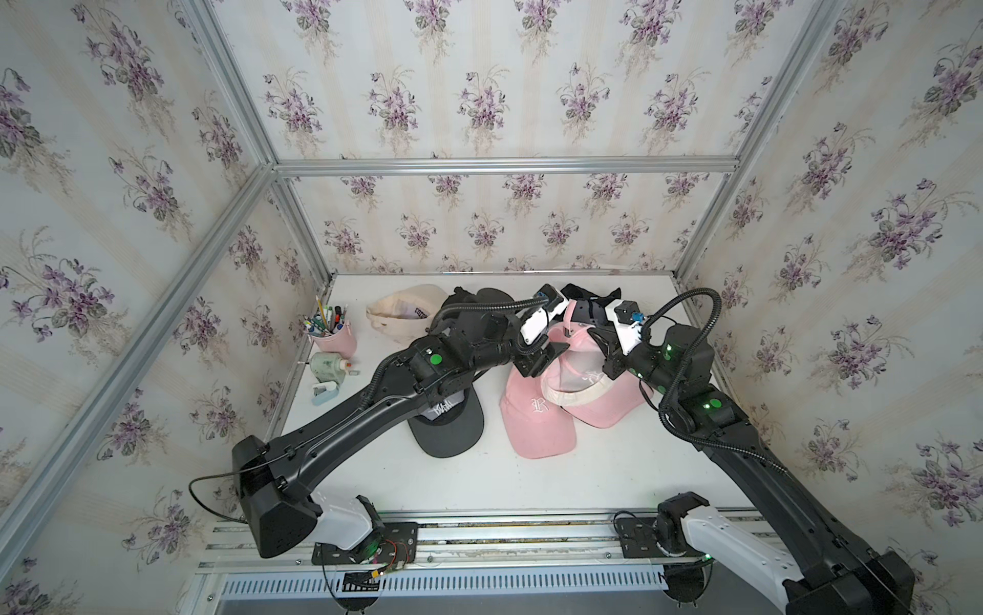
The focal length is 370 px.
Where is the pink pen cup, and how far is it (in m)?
(328, 328), 0.990 m
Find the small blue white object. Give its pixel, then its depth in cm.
(321, 392), 94.5 cm
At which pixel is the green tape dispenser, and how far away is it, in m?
(328, 367), 0.925 m
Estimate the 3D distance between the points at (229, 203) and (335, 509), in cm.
69.1
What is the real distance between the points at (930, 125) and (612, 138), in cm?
55.1
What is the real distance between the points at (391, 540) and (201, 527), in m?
0.374
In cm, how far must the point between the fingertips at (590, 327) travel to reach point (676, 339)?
20.0
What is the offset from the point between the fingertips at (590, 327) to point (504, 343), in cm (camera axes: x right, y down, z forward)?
-17.5, 1.5, -18.3
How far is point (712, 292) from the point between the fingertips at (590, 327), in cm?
25.9
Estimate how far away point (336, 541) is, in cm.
58.3
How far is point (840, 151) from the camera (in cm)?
73.4
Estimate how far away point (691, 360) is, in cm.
53.7
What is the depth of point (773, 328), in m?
0.900
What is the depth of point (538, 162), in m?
1.000
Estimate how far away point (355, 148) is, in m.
0.962
